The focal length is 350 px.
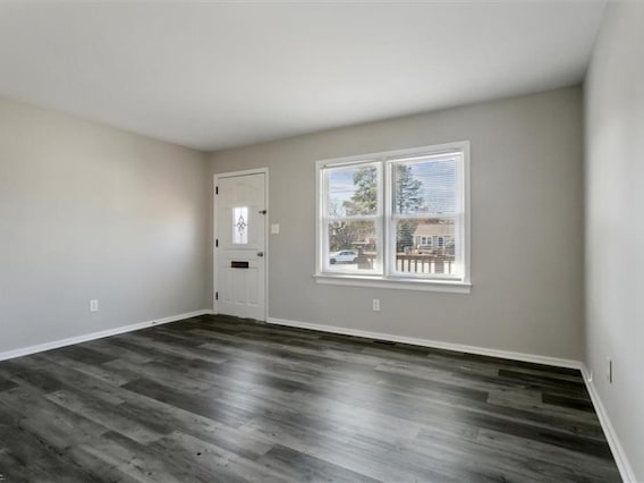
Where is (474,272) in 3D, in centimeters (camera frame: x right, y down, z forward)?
(152, 31, 347)

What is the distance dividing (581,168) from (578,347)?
157 cm

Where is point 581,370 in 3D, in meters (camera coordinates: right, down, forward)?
(2.21, 1.10, 2.95)

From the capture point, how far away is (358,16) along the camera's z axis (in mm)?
2147

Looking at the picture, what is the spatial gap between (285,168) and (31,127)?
269 cm

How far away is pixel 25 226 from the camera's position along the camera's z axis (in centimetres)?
354

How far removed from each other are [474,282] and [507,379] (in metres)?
0.96

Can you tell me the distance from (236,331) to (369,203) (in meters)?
2.29

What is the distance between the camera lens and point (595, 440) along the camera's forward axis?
194cm

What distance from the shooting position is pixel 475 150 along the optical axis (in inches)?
136

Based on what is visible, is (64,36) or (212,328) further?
(212,328)

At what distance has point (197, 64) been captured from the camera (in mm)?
2745

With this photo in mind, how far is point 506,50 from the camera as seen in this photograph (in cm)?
251

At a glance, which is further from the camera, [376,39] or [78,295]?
[78,295]

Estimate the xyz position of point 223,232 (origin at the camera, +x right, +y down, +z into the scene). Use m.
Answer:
(-1.50, -0.13, 5.39)

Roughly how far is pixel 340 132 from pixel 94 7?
2708 mm

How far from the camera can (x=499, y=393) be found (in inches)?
100

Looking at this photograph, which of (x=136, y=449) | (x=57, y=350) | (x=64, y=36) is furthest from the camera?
(x=57, y=350)

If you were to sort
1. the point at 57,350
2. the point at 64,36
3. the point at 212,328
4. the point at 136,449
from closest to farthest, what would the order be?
the point at 136,449 < the point at 64,36 < the point at 57,350 < the point at 212,328

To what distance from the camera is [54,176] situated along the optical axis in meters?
3.76

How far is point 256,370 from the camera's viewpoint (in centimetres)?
308

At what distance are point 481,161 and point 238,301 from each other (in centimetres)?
372

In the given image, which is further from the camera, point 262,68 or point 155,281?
point 155,281
